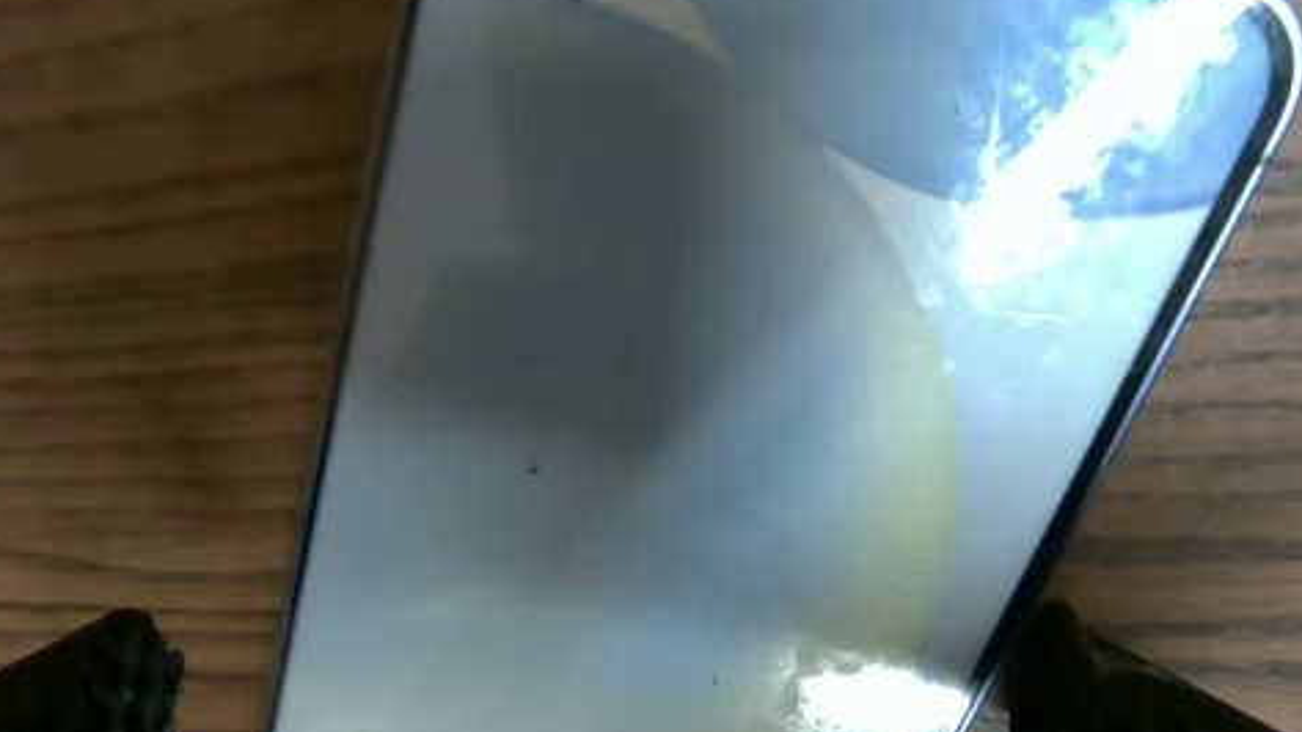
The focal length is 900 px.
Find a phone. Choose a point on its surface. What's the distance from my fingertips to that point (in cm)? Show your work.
Where the fingertips would meet: pixel (596, 662), depth ≈ 9.5 cm
Phone: pixel (832, 125), depth ≈ 8.1 cm
Forward = object depth − fingertip depth = 8.1 − 9.5 = -1.4 cm
Right of the fingertips ≈ 2.2 cm
Down from the fingertips ≈ -5.4 cm
Straight-line distance = √(forward² + right² + down²) = √((-1.4)² + 2.2² + (-5.4)²) = 6.0 cm
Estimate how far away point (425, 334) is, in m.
0.096
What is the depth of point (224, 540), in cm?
11.8
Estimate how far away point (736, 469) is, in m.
0.093
